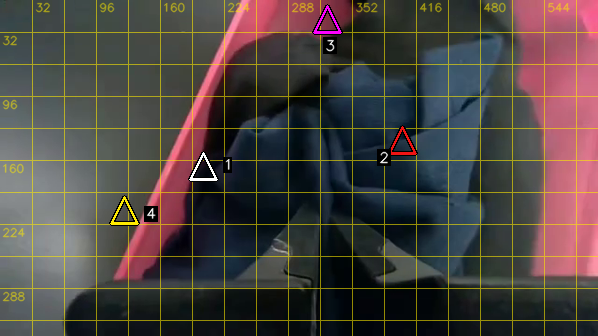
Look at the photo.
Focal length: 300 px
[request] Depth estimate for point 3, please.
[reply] 0.176 m.
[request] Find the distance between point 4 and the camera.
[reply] 0.146 m.
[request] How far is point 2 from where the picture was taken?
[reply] 0.099 m.
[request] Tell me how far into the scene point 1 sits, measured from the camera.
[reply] 0.110 m.
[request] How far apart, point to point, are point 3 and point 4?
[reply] 0.150 m.
